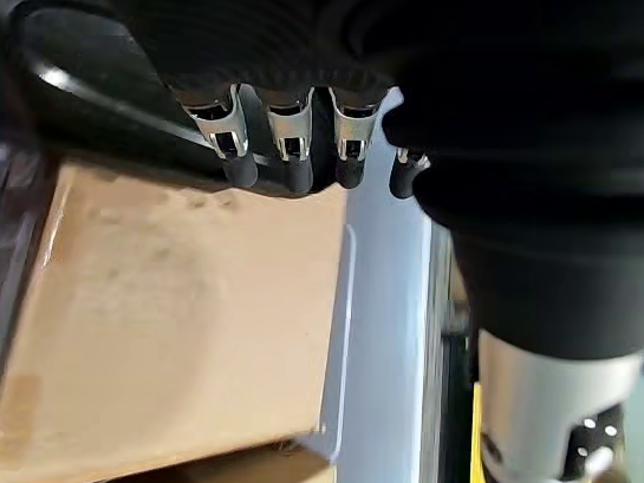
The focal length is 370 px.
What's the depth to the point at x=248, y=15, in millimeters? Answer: roughly 67 mm
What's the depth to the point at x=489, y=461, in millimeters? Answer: roughly 95 mm
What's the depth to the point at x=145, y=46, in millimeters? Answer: roughly 81 mm
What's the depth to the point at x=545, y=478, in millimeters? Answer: roughly 85 mm
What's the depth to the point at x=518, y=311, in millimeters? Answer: roughly 68 mm
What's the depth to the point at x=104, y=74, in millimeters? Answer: roughly 165 mm
